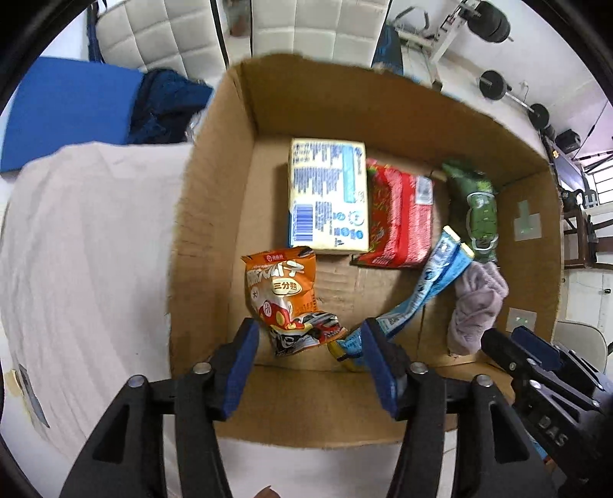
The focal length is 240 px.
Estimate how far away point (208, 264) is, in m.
0.17
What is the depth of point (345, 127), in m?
0.22
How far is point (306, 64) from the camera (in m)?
0.15
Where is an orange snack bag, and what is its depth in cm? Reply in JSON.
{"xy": [279, 279], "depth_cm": 16.1}
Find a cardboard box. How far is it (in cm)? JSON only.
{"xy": [218, 227], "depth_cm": 18.0}
